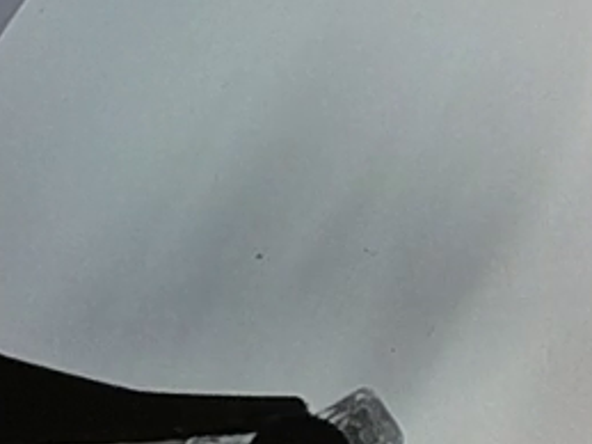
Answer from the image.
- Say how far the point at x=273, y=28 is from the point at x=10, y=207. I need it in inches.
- 8.9 inches
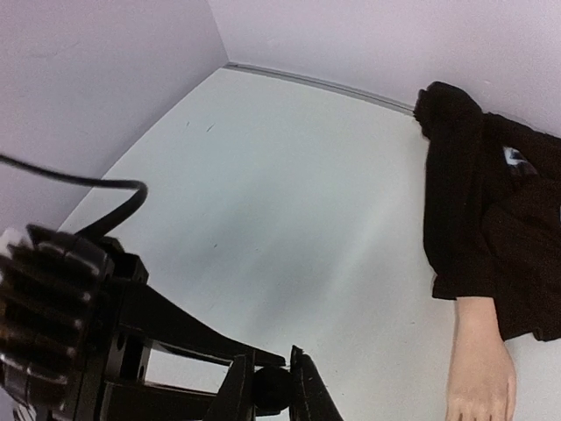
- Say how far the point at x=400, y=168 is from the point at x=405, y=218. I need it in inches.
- 3.5 inches
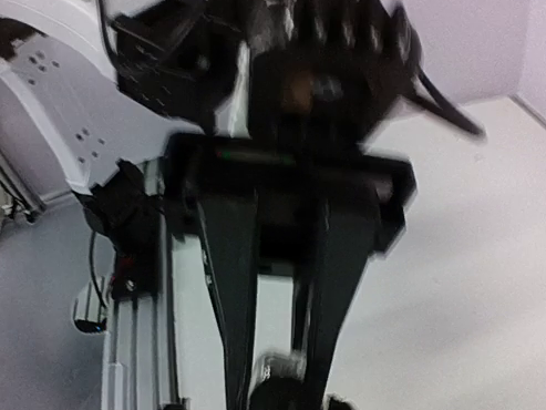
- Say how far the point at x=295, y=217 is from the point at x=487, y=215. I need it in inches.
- 18.1 inches
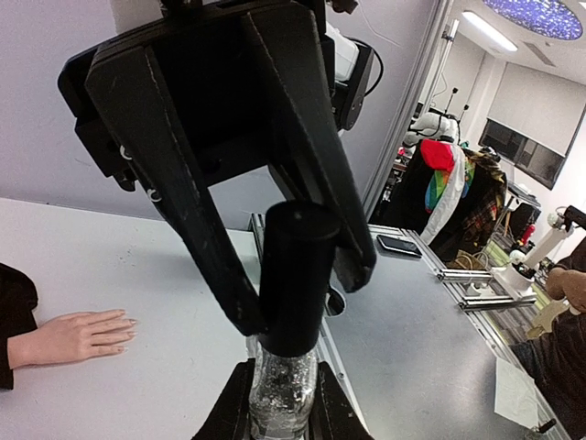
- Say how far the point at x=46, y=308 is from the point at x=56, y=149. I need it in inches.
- 15.5 inches
